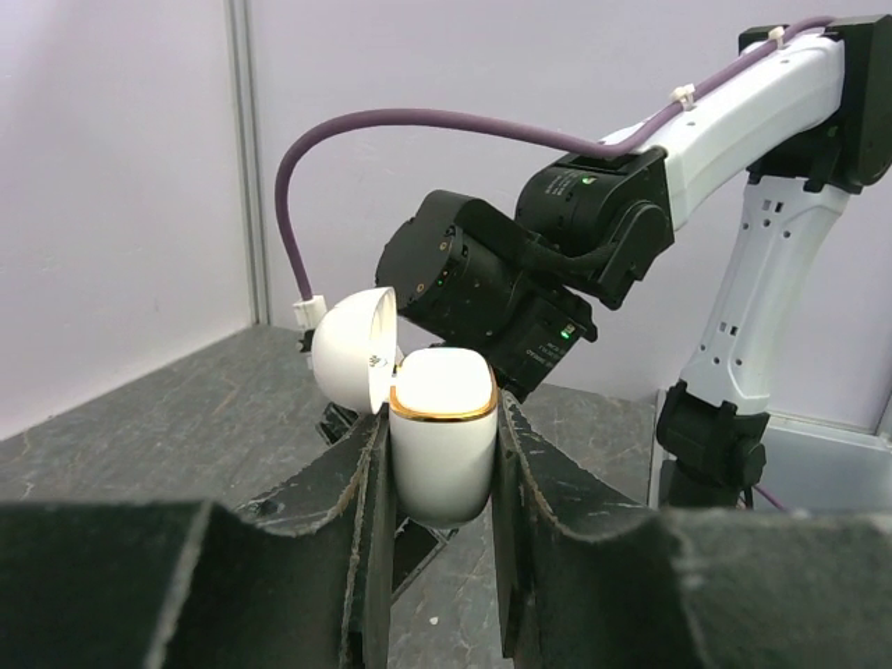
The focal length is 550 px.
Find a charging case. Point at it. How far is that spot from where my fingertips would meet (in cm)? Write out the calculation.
Where the fingertips would meet: at (447, 405), depth: about 14.9 cm
Charging case: at (441, 396), depth: about 10.8 cm
Ahead = object depth - fingertip depth = 10.8 - 14.9 = -4.1 cm
Right of the fingertips: about -0.1 cm
Down from the fingertips: about -0.7 cm
Distance = sqrt(ahead^2 + right^2 + down^2) = sqrt((-4.1)^2 + (-0.1)^2 + (-0.7)^2) = 4.2 cm
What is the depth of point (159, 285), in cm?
82.8
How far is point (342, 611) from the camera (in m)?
0.064
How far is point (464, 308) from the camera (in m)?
0.263
